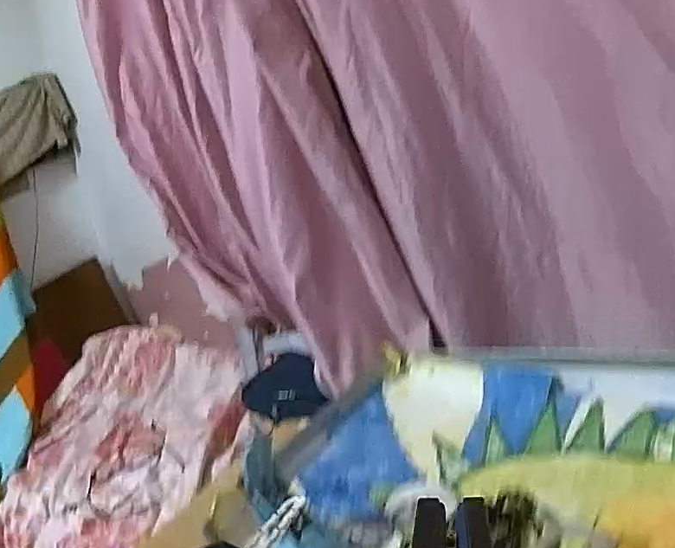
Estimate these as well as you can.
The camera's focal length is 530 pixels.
**Question:** I'd like the distance from the camera to the surface at [253, 160]. Roughly is fine.
**Answer:** roughly 937 millimeters

**Question:** depth of the surface at [415, 308]
Roughly is fine.
**Answer:** roughly 898 millimeters

**Question:** Checking: how far is the surface at [38, 515] from my camera right now? Roughly is fine.
**Answer:** roughly 1191 millimeters

